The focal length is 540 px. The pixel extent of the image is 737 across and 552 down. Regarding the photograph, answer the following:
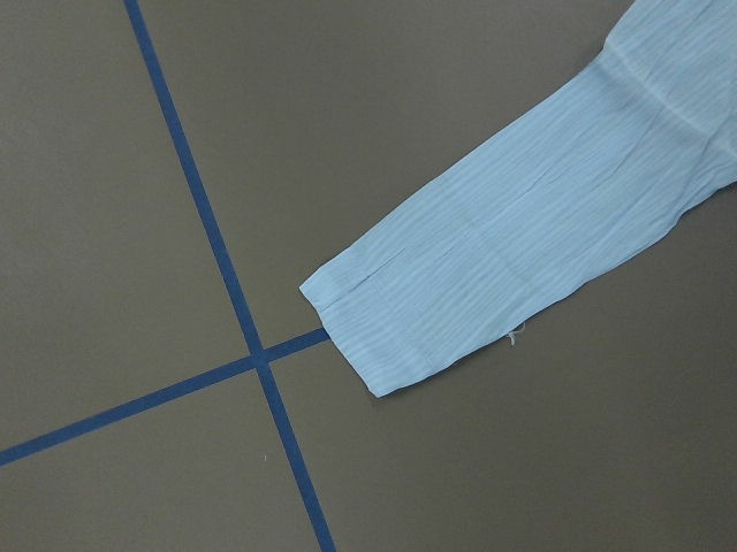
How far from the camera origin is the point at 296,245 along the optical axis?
39.8 cm

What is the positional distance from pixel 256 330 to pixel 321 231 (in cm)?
8.8

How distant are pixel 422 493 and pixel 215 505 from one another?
0.15 meters

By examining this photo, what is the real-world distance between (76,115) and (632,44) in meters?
0.43

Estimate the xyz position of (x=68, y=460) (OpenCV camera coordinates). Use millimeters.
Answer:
(-218, 132, 388)

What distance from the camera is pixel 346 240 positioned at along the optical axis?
1.307 ft

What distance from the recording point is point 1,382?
39.3 cm

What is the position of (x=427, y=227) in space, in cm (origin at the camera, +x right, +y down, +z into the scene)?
(4.3, -3.9, 39.7)

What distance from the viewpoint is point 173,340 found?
0.39 meters

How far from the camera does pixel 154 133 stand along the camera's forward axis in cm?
40.8

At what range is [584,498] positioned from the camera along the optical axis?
37.8 centimetres

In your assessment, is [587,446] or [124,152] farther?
[124,152]

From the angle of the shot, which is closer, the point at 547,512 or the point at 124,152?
the point at 547,512

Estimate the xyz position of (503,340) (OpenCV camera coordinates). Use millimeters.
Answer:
(98, 45, 391)

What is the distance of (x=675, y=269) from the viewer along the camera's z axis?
1.283 feet

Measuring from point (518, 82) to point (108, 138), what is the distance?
0.32 metres

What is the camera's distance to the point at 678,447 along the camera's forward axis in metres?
0.38

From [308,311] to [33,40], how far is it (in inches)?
11.98

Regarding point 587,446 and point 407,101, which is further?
point 407,101

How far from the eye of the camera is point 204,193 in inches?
15.87

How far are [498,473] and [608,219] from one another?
20.2 cm
